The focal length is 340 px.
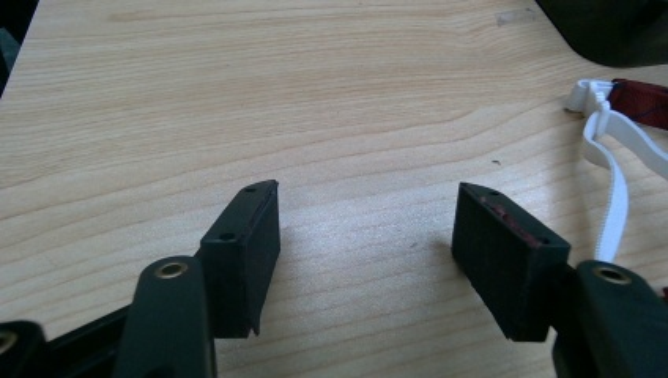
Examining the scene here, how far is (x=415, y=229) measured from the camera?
0.112 meters

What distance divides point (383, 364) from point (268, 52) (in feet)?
0.439

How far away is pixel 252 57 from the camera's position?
0.154 metres

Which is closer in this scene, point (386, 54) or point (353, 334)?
point (353, 334)

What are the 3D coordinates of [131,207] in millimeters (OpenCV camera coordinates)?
(-69, 6, 115)

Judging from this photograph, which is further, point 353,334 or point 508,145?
point 508,145

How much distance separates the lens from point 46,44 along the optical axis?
6.14 inches

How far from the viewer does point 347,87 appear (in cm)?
14.5

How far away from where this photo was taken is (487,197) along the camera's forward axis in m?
0.083

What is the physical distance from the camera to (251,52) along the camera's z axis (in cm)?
15.5

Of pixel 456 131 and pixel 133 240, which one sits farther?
pixel 456 131

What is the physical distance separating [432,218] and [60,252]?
0.393ft

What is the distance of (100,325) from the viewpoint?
0.062m

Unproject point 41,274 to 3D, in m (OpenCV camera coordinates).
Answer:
(-0.089, 0.026, 0.103)

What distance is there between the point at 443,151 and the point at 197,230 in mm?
91

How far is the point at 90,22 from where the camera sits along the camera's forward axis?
16.5cm

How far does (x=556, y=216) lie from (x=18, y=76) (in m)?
0.220

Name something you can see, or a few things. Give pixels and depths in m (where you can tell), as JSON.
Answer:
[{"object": "red tie", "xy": [642, 103]}, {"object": "white strap", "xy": [610, 158], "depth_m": 0.114}]
